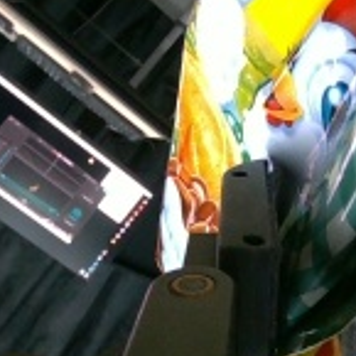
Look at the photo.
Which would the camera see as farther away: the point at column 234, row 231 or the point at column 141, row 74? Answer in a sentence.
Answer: The point at column 141, row 74 is further.
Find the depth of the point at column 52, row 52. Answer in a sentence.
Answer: It's 1.5m away.
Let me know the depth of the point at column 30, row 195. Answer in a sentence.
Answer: I'd say 1.9m.
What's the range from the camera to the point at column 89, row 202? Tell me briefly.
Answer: Somewhere near 1.9m.
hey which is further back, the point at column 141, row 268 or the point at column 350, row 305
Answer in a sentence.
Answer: It would be the point at column 141, row 268.
